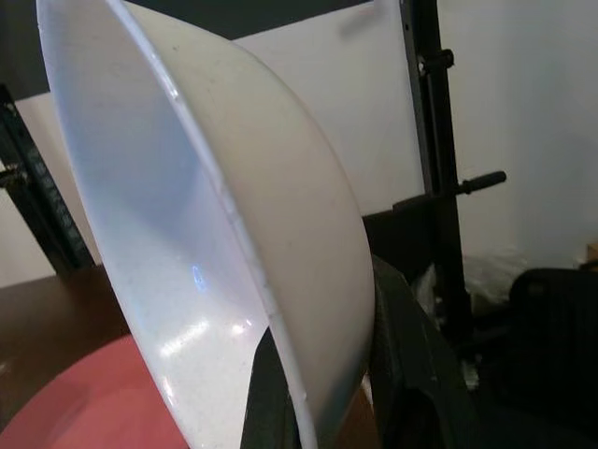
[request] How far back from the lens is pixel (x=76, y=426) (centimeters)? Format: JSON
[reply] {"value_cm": 30.4}
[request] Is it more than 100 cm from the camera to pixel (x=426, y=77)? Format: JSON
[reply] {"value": false}
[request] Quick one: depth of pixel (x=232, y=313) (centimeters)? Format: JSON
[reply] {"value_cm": 17.1}
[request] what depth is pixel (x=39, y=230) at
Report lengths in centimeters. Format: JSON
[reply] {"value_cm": 77.9}
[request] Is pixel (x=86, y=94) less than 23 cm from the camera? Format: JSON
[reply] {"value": true}
